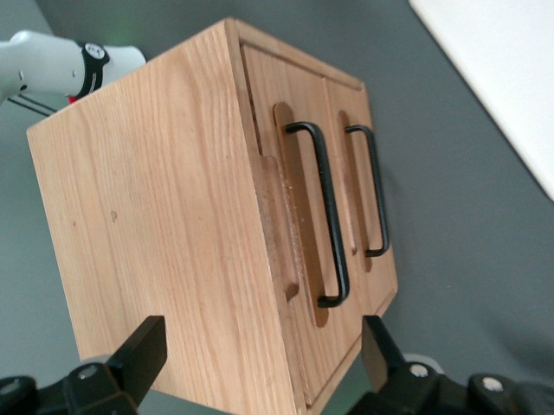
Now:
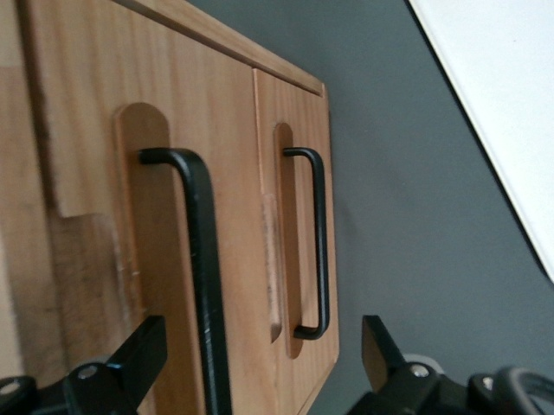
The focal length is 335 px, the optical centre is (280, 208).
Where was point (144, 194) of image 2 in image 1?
[288, 148]
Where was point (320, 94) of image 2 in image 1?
[361, 89]
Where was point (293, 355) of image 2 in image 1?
[366, 269]
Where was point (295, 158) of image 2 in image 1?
[352, 134]
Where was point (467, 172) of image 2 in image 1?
[480, 130]
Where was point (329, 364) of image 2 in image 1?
[392, 292]
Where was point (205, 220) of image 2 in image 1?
[324, 154]
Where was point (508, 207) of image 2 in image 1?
[516, 151]
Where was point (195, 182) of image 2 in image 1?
[318, 136]
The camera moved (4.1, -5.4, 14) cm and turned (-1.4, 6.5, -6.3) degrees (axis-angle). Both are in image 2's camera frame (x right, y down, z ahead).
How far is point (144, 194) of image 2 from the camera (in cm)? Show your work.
Same point in image 1: (288, 148)
Lens distortion: small
Corrected for the turn = (288, 148) rotated by (1.4, -6.5, 6.3) degrees = (257, 139)
Disparity in x = 257 − 144 = 113 px
Pixels from centre = 257 − 280 = -23 px
Depth = (focal length × move right − pixels from centre × move ahead) ÷ disparity = (335 × 4.1 − (-23) × 14) ÷ 113 = (1373.5 − (-322)) ÷ 113 = 1695.5 ÷ 113 = 15.0 cm
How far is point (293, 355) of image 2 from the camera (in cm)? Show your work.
Same point in image 1: (366, 269)
Lens distortion: small
Corrected for the turn = (366, 269) rotated by (1.4, -6.5, 6.3) degrees = (320, 266)
Disparity in y = 266 − 355 = -89 px
Pixels from centre = 266 − 208 = 58 px
Depth = (focal length × move down − pixels from centre × move ahead) ÷ disparity = (335 × (-5.4) − 58 × 14) ÷ (-89) = (-1809 − 812) ÷ (-89) = -2621 ÷ (-89) = 29.4 cm
